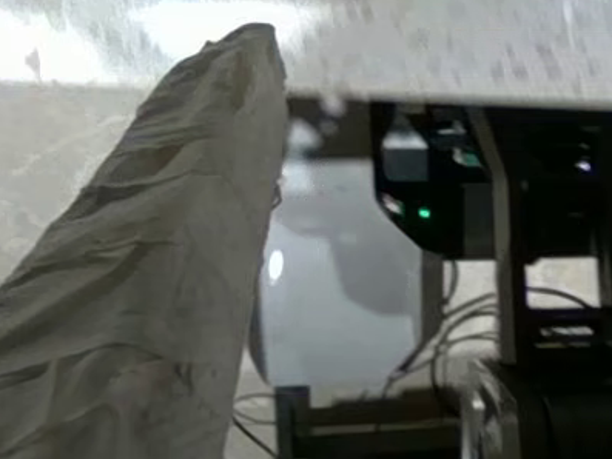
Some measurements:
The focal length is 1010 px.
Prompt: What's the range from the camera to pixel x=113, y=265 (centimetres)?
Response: The depth of pixel x=113, y=265 is 10.0 cm.

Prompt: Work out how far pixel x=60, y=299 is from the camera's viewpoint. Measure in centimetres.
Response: Looking through the camera, pixel x=60, y=299 is about 9.8 cm away.

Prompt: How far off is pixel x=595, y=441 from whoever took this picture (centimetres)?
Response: The depth of pixel x=595, y=441 is 43.5 cm.

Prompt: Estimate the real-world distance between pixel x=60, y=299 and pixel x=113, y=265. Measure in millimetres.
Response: Straight-line distance, pixel x=60, y=299 to pixel x=113, y=265: 5 mm.

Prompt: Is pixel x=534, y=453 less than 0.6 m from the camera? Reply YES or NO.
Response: YES

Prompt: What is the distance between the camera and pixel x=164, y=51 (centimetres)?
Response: The depth of pixel x=164, y=51 is 18.1 cm.

